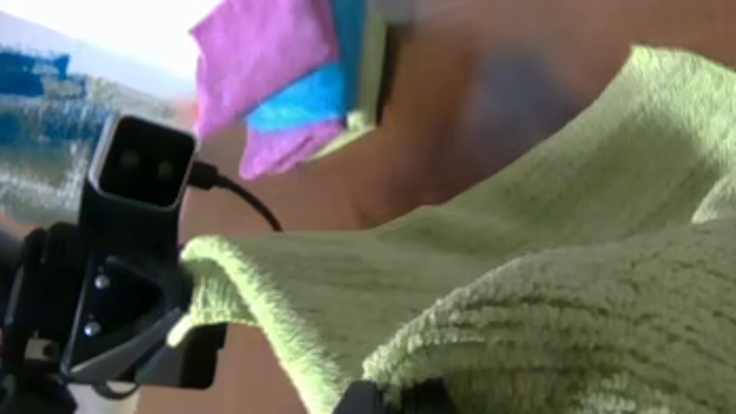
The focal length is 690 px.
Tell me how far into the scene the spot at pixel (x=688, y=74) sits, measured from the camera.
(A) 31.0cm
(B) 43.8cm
(A)

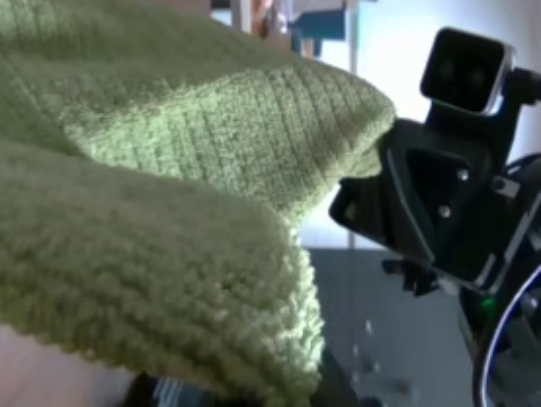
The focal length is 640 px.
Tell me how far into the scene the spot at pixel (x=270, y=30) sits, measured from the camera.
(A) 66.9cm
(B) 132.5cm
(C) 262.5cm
(B)

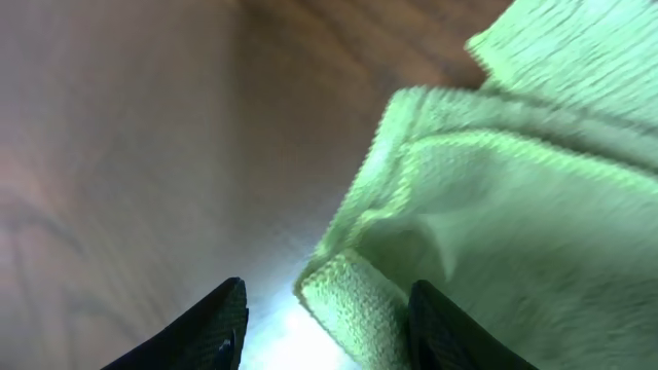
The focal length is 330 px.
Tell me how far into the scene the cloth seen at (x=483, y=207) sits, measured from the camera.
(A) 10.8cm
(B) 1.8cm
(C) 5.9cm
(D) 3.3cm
(A)

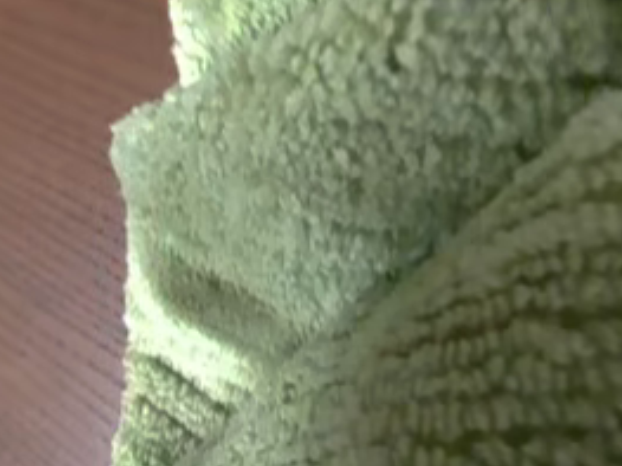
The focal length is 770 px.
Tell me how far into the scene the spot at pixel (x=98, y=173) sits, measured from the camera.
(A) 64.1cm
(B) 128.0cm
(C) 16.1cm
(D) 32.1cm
(C)

